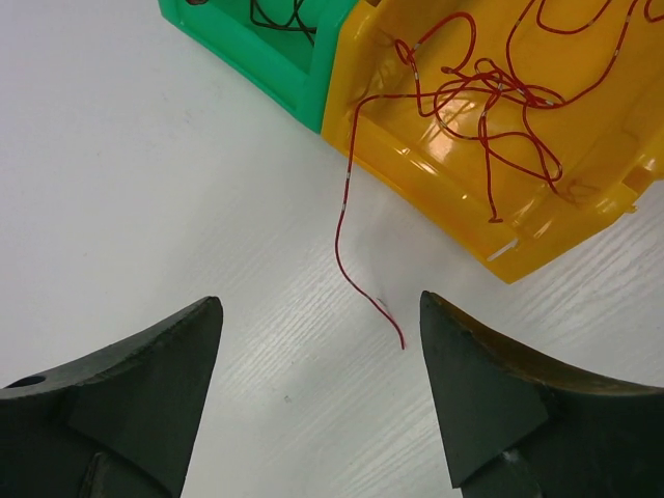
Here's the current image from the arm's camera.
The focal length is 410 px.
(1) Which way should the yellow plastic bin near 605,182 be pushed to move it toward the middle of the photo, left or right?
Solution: Left.
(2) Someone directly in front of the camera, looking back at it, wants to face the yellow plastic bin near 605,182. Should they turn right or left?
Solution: Left.
